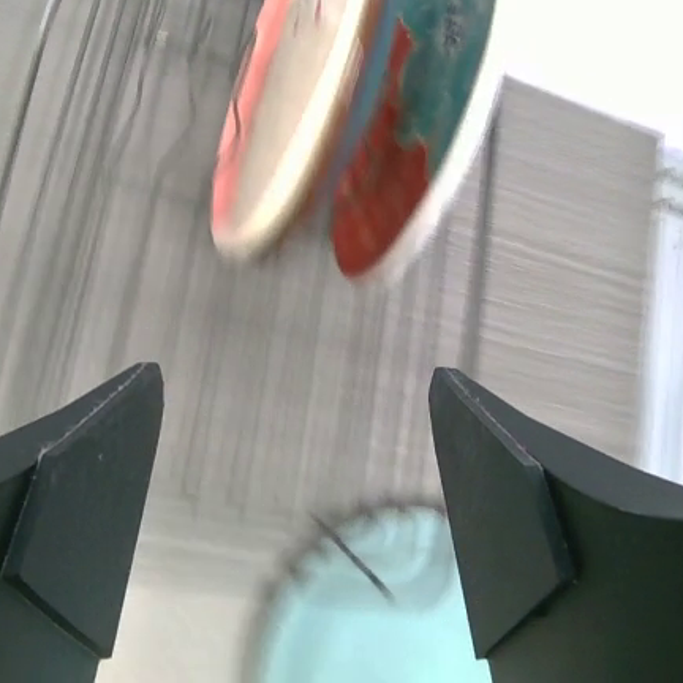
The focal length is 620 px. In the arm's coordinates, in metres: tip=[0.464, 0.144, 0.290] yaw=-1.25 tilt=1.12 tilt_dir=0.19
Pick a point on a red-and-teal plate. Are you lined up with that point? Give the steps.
Red-and-teal plate: at (416, 114)
Going straight down, the gripper lands at: (194, 419)
Gap right in the picture ≈ 0.111 m
Gap up in the picture ≈ 0.171 m
Picture right, in the arm's axes = (cos(yaw), sin(yaw)) = (cos(-1.25), sin(-1.25)) = (0.315, -0.949)
Picture up, in the arm's axes = (-sin(yaw), cos(yaw)) = (0.949, 0.315)
Move = gap right × picture right + gap up × picture up = 0.111 × (0.315, -0.949) + 0.171 × (0.949, 0.315) = (0.197, -0.051) m
Target = tip + move = (0.464, 0.144) + (0.197, -0.051) = (0.661, 0.093) m
Distance to move = √(0.197² + (-0.051)²) = 0.203 m
Lined up (within 0.02 m)? 0.203 ≥ 0.02, so no
